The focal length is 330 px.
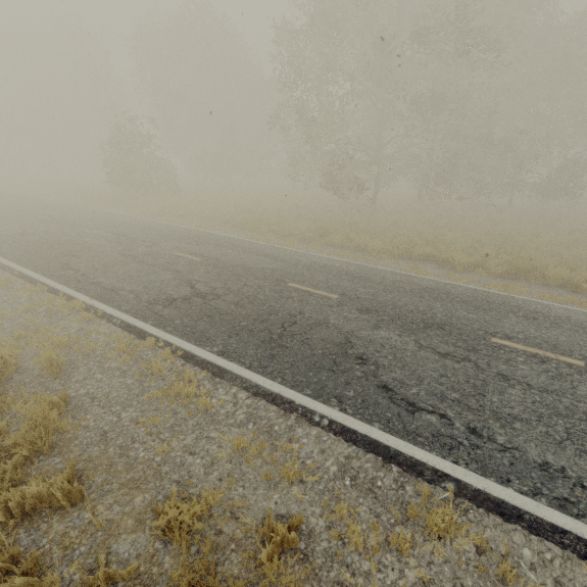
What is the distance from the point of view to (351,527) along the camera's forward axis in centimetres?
319

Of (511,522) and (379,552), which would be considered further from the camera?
(511,522)

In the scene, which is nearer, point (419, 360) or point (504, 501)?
point (504, 501)

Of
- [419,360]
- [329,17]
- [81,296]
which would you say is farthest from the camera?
[329,17]

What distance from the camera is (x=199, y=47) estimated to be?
102ft

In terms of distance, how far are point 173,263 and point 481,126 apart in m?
22.9

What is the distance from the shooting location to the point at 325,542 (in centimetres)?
314

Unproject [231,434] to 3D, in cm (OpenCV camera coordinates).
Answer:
(-84, 192, 439)

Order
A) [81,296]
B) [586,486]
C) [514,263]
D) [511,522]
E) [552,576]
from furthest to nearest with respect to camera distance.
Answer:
[514,263] > [81,296] > [586,486] > [511,522] > [552,576]

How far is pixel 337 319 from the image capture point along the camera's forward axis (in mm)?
7127

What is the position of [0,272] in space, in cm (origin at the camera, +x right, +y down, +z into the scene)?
(-847, -60, 971)

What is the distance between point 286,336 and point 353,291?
298 cm

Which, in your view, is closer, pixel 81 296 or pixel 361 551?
pixel 361 551

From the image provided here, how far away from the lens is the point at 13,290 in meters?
8.60

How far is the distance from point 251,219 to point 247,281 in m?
9.47

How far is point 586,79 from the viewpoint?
22344mm

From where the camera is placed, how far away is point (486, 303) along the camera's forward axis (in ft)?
27.4

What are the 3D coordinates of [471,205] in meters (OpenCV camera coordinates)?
(15.25, -7.48, 27.87)

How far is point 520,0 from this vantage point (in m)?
18.0

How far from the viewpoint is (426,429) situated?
432 cm

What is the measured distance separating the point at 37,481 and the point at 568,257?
16757 mm

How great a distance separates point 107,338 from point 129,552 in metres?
4.38
